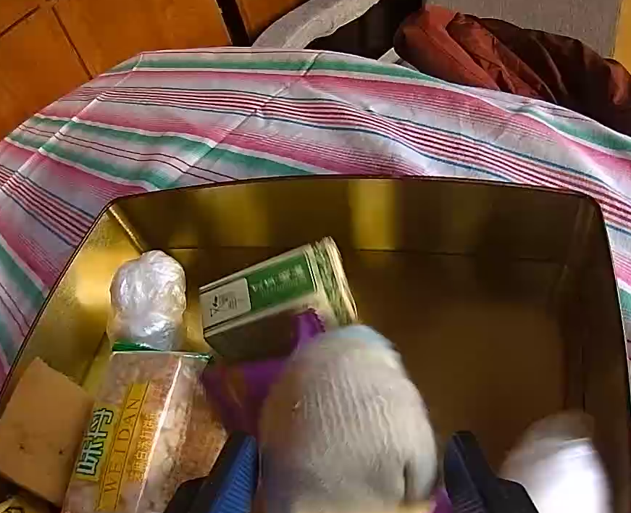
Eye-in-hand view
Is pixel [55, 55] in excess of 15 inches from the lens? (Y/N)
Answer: Y
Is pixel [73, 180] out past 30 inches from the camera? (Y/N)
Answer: N
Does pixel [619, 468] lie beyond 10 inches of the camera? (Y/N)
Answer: N
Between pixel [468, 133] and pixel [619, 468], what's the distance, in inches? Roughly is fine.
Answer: 9 inches
